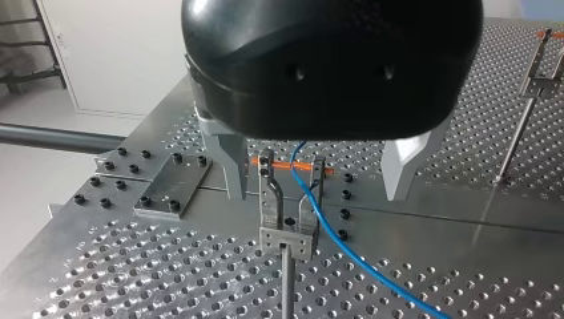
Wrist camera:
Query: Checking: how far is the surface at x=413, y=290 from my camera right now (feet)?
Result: 1.1
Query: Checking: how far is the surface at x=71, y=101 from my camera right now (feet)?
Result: 6.7
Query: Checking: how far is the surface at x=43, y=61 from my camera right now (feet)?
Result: 6.8
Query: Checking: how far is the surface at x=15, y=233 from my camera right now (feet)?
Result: 4.4
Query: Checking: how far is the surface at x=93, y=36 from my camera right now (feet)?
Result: 5.5
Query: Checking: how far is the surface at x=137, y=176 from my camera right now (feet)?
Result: 1.5
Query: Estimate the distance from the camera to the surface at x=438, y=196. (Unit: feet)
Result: 1.4
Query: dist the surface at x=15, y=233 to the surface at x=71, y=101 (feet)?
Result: 3.0
